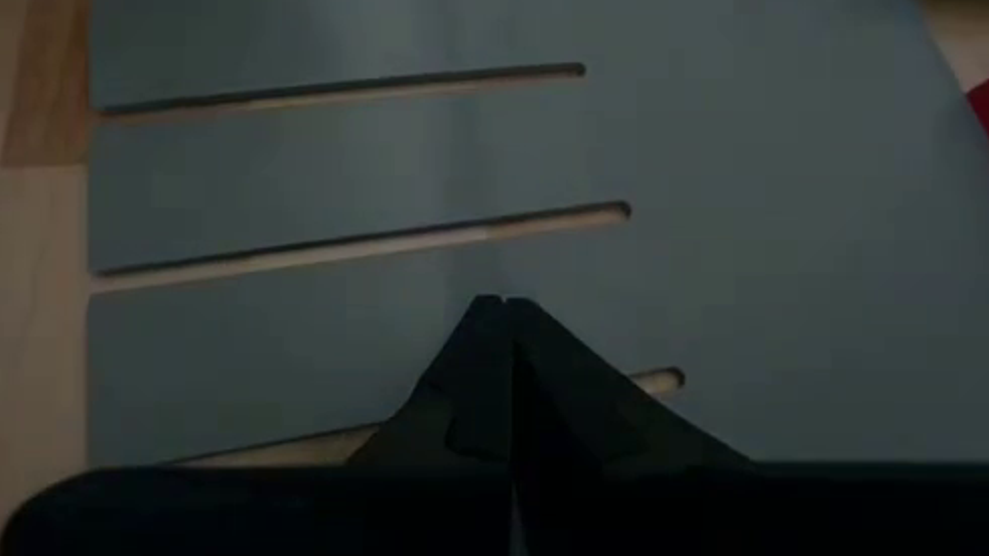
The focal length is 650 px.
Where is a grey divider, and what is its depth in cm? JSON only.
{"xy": [194, 37], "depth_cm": 11.7}
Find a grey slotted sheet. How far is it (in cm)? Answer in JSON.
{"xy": [826, 268], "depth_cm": 11.2}
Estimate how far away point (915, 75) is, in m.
0.131
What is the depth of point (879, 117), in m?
0.125
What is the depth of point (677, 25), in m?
0.128
